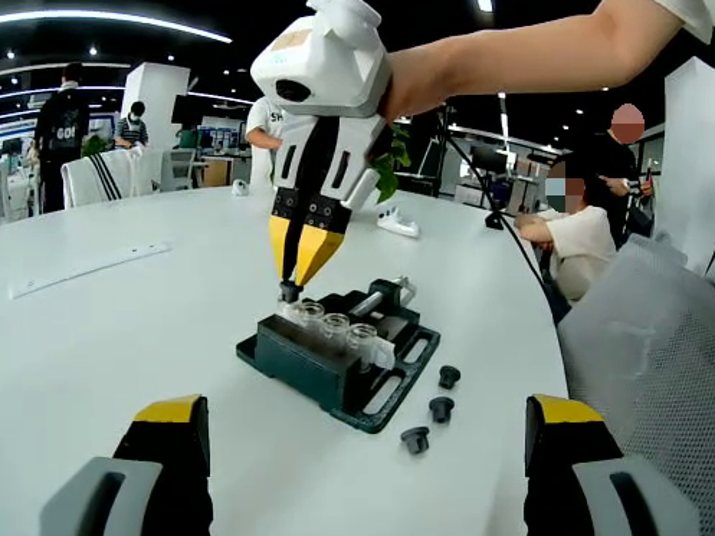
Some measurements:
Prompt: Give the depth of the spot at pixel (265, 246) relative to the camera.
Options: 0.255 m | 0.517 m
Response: 0.517 m

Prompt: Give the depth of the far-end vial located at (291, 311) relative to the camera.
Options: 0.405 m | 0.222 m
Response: 0.222 m

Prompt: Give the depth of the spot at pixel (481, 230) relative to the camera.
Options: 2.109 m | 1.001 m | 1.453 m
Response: 1.001 m

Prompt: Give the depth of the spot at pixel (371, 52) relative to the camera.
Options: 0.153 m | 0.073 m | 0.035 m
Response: 0.153 m

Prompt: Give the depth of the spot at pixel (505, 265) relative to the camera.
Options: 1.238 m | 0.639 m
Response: 0.639 m

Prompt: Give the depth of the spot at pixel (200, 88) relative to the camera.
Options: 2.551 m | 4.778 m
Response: 4.778 m

